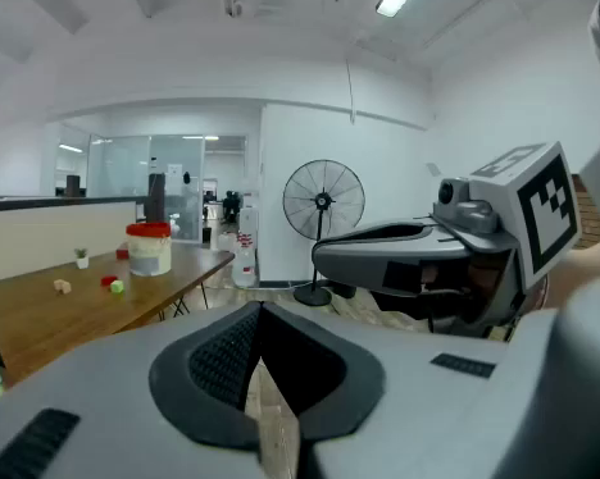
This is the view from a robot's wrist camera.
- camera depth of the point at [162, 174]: 1.75 meters
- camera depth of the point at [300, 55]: 1.69 meters
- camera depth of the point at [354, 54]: 1.84 meters
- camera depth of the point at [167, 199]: 3.39 meters
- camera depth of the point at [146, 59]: 1.21 meters
